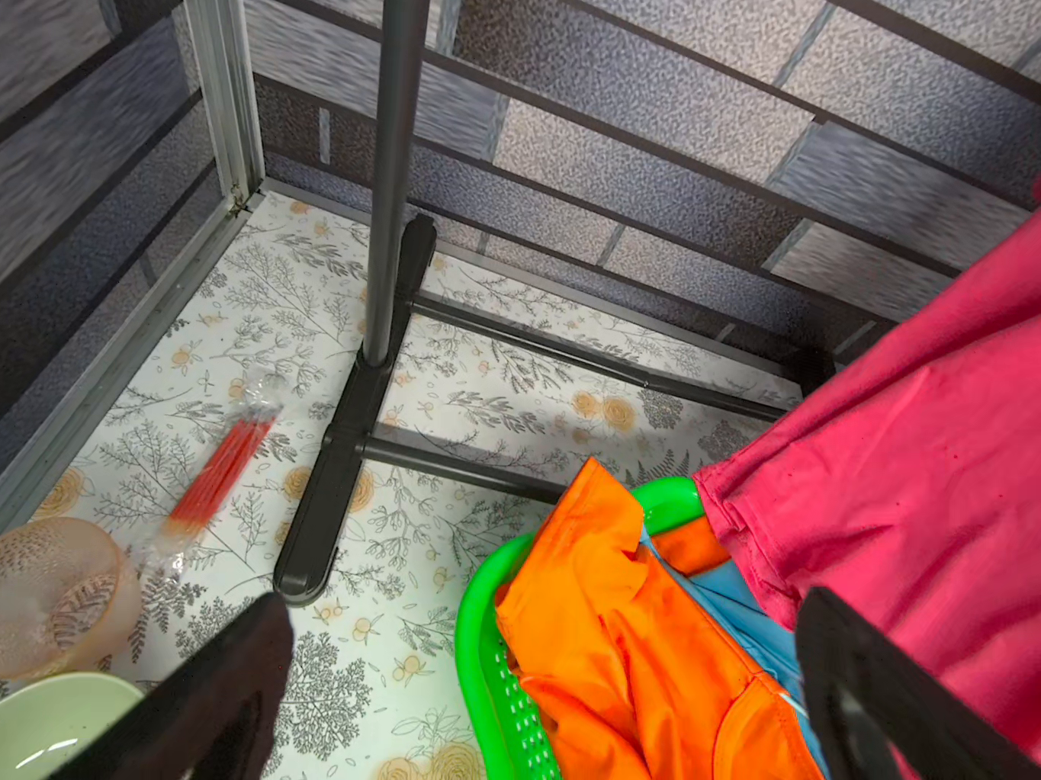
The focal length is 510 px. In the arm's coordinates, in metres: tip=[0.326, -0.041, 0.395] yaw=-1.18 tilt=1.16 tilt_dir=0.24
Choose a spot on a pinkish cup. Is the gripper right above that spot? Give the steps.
Pinkish cup: pixel (36, 595)
Where the gripper would land: (377, 716)
Error right in the image ≈ -0.211 m
Error up in the image ≈ 0.049 m
Image right, in the arm's axes = (cos(yaw), sin(yaw)) = (cos(-1.18), sin(-1.18)) = (0.381, -0.925)
Image up, in the arm's axes = (-sin(yaw), cos(yaw)) = (0.925, 0.381)
Move = error right · image right + error up · image up = -0.211 · (0.381, -0.925) + 0.049 · (0.925, 0.381) = (-0.035, 0.214) m
Goal = tip + move = (0.326, -0.041) + (-0.035, 0.214) = (0.291, 0.173) m
Length of the move = √((-0.035)² + 0.214²) = 0.217 m
Lined up (within 0.02 m)? 0.217 ≥ 0.02, so no
